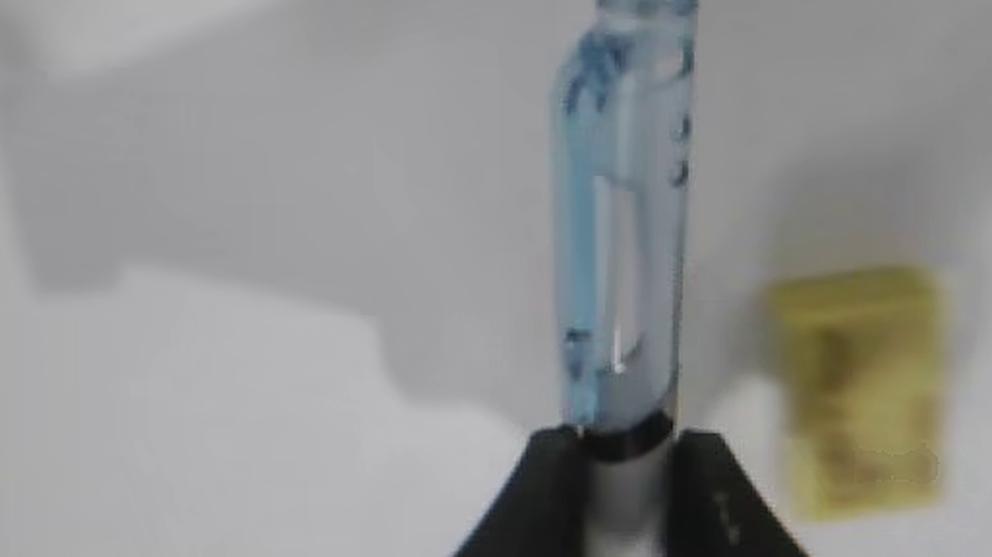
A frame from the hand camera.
**Question:** what length is the yellow eraser
**Answer:** I'd say 1.4 in.

**Question:** Could you tell me the width of the yellow eraser?
**Answer:** I'd say 0.9 in.

**Question:** Checking: how far is the yellow eraser from my camera right now?
**Answer:** Its depth is about 5.1 in.

